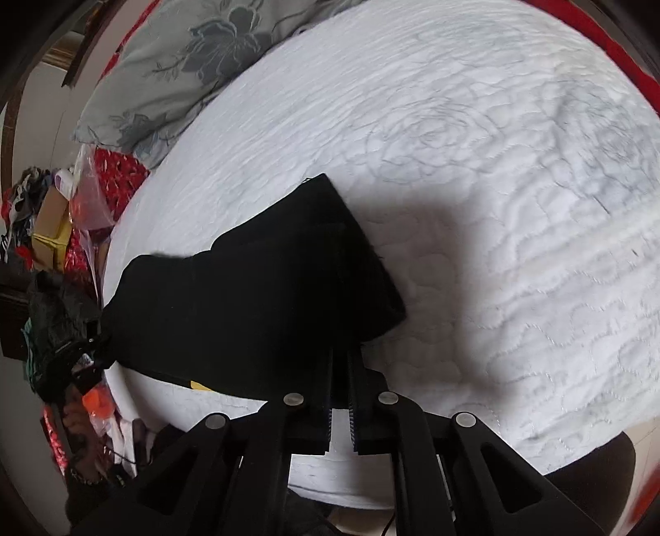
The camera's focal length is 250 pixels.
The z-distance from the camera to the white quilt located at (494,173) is 103 mm.
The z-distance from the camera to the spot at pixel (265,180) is 186 mm.
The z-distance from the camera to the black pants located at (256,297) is 158 mm.
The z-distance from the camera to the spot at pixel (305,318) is 137 mm.
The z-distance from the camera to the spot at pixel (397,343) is 121 mm.
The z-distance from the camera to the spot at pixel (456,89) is 115 mm.
